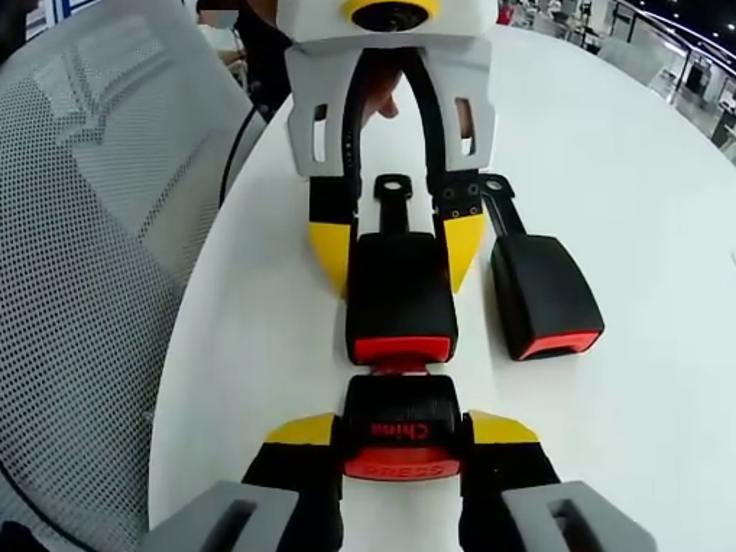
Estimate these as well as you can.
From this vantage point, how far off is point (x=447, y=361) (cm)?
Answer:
Approx. 14.4 centimetres
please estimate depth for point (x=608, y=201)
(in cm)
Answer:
Approx. 23.0 centimetres
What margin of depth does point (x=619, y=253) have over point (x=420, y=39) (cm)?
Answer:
Approx. 9.5 centimetres
